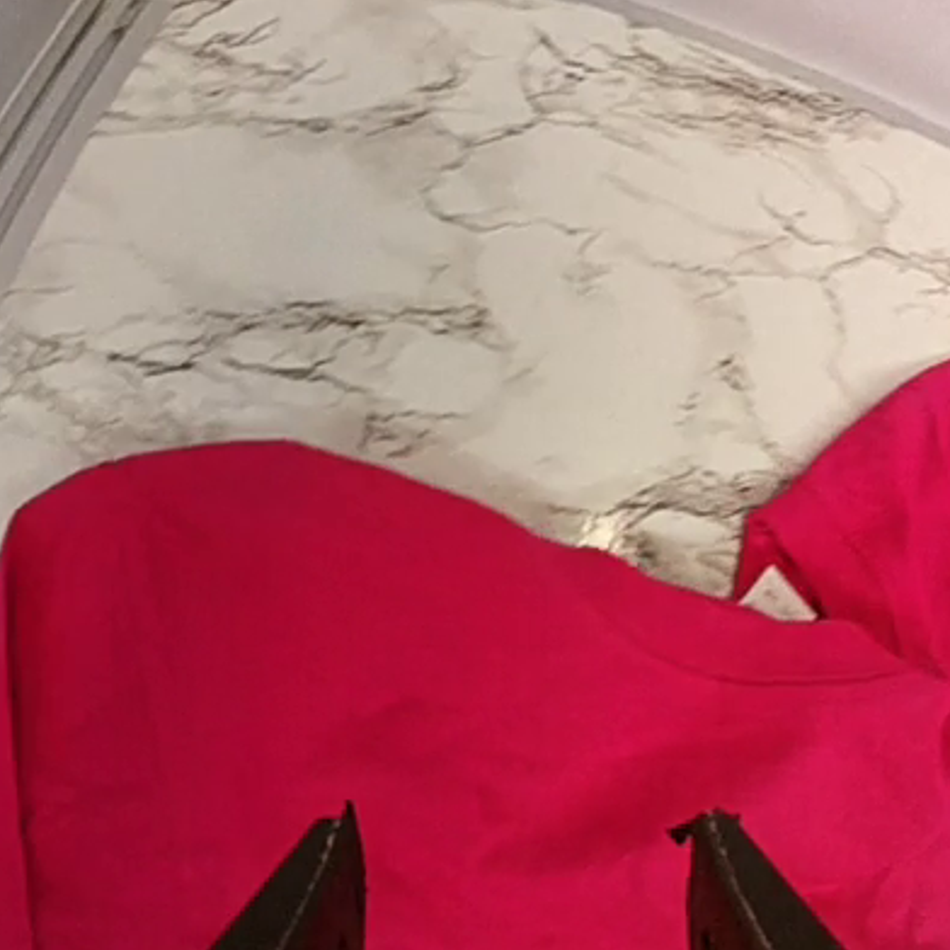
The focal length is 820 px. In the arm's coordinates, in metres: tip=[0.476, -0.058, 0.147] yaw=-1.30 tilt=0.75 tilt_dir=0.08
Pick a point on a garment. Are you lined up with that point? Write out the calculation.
Garment: pixel (454, 679)
Spot straight below the gripper: (449, 756)
Gap right in the image ≈ 0.001 m
Gap up in the image ≈ 0.023 m
Image right, in the arm's axes = (cos(yaw), sin(yaw)) = (cos(-1.30), sin(-1.30)) = (0.267, -0.964)
Image up, in the arm's axes = (-sin(yaw), cos(yaw)) = (0.964, 0.267)
Move = gap right × image right + gap up × image up = 0.001 × (0.267, -0.964) + 0.023 × (0.964, 0.267) = (0.022, 0.005) m
Goal = tip + move = (0.476, -0.058) + (0.022, 0.005) = (0.498, -0.053) m
Distance to move = √(0.022² + 0.005²) = 0.023 m
Lined up (within 0.02 m)? 0.023 ≥ 0.02, so no
